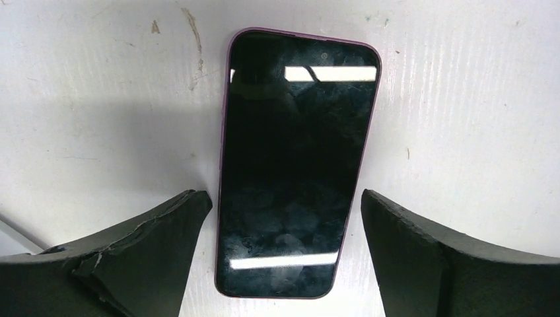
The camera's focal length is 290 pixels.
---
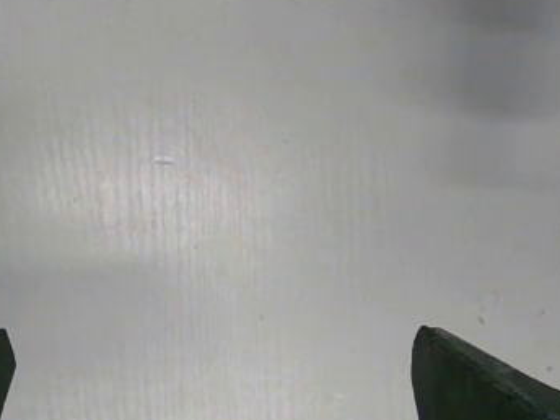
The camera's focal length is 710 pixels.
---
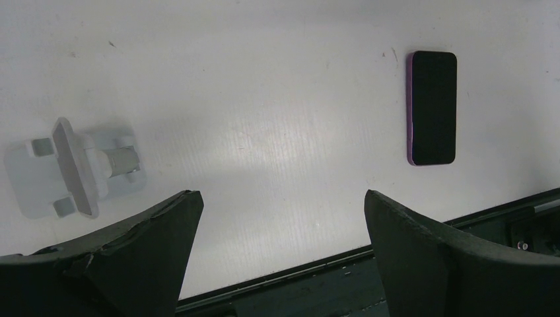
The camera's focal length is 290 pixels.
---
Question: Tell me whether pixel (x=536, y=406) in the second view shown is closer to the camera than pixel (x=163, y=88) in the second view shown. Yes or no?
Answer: yes

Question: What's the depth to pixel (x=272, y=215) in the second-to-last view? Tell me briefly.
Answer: Somewhere near 30.1 cm.

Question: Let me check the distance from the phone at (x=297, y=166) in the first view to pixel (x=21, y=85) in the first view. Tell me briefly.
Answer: Around 13.0 cm.

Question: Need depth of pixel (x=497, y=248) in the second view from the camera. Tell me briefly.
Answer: 34.4 cm from the camera.

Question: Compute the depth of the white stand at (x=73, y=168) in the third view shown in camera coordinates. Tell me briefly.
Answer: It's about 17.2 cm away.

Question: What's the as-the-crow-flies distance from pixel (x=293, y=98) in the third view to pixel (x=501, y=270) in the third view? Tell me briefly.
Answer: Somewhere around 29.3 cm.

